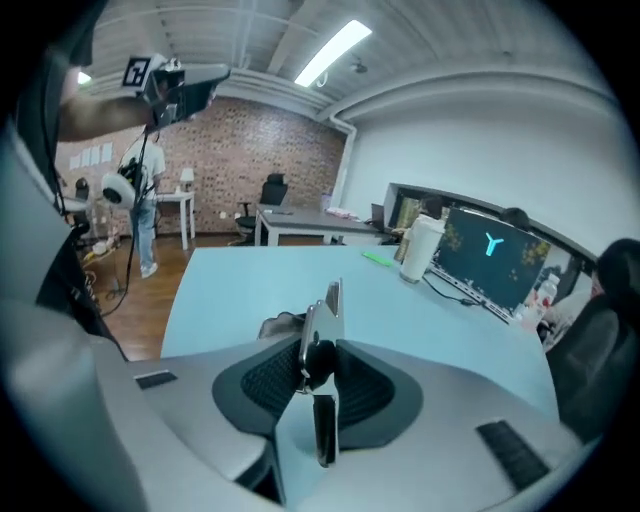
Of the white cup seen at (x=419, y=250) and point (x=190, y=198), nearest the camera position is the white cup seen at (x=419, y=250).
From the viewpoint of this photo, point (x=430, y=294) is 1.1 ft away.
The picture puts point (x=403, y=264) at a depth of 1.3 ft.
